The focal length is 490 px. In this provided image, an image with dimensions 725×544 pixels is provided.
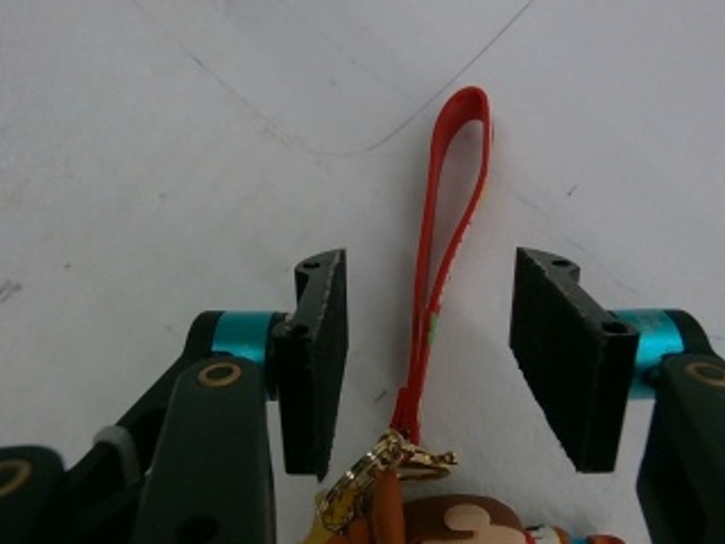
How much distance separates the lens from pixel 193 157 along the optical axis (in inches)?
6.52

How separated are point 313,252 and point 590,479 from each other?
4.13 inches

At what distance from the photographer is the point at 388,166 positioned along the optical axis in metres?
0.161

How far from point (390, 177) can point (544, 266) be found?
0.254 feet

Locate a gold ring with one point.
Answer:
[381, 465]

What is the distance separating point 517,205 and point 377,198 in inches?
1.76

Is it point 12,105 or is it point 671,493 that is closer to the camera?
point 671,493

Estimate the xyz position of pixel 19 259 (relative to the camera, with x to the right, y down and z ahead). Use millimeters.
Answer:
(-112, -4, 165)

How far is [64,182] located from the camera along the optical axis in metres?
0.169

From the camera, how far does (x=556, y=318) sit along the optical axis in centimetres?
8.5

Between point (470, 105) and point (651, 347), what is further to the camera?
point (470, 105)

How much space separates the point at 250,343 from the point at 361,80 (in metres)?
0.118

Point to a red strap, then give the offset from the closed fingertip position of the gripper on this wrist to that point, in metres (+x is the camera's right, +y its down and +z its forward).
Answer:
(442,227), offset (0.013, -0.020, 0.044)

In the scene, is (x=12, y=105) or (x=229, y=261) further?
(x=12, y=105)

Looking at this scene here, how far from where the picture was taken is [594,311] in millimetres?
77

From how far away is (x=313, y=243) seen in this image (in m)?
0.157

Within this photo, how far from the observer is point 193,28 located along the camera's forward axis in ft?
0.577

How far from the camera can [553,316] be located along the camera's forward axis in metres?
0.087

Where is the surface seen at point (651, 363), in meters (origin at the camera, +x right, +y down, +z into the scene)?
(0.045, 0.014, 0.074)
